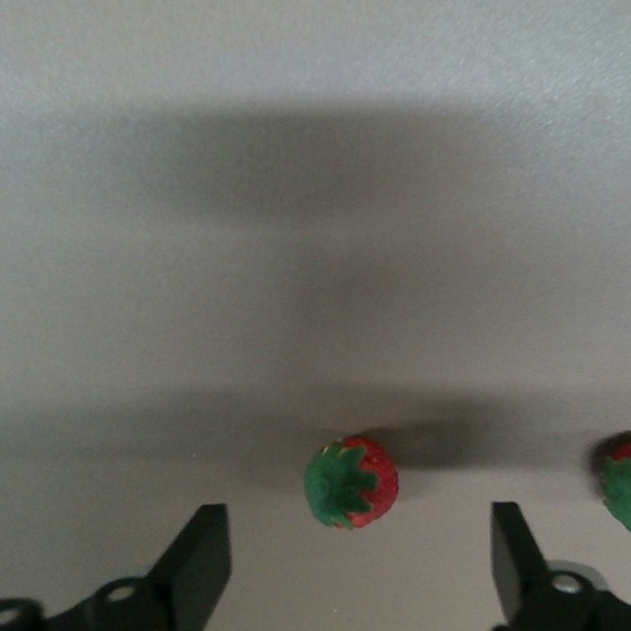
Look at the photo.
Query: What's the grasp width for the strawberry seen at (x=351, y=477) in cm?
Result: 3.2 cm
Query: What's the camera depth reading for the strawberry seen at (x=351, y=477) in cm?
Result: 18.7 cm
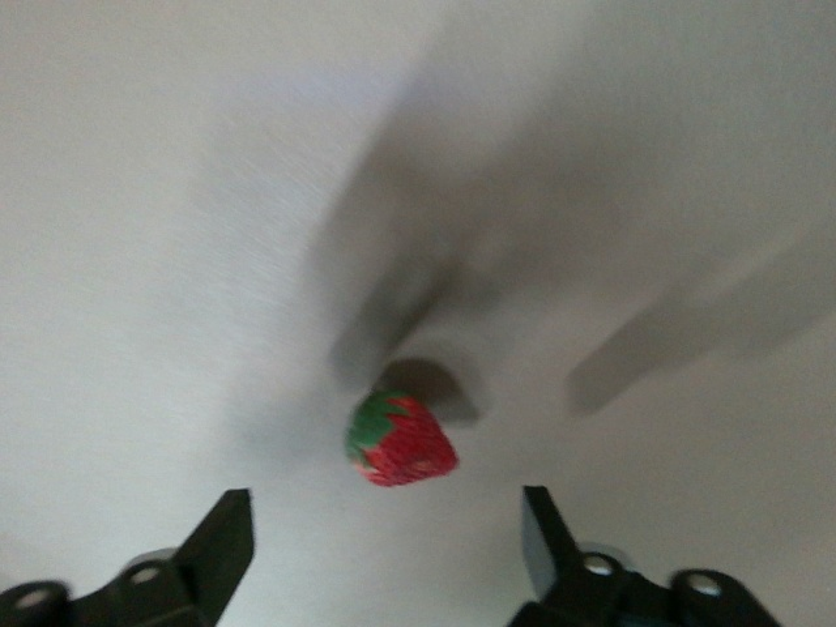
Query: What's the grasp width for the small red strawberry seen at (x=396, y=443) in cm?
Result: 3.1 cm
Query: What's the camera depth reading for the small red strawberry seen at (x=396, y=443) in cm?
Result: 16.9 cm
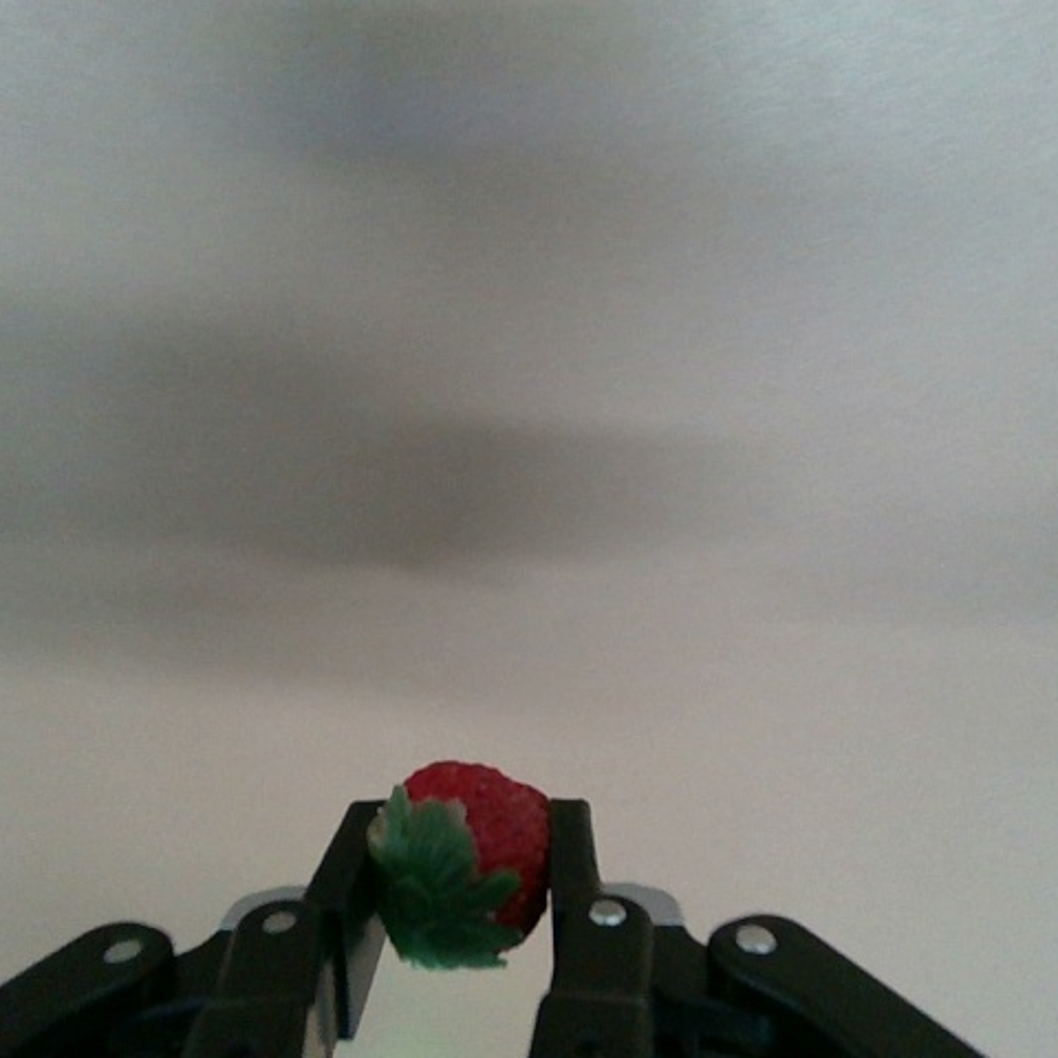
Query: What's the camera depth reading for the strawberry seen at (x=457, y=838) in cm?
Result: 12.9 cm
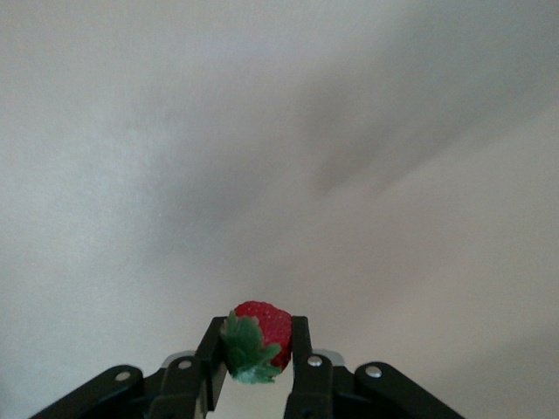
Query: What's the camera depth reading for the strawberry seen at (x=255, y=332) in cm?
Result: 12.9 cm
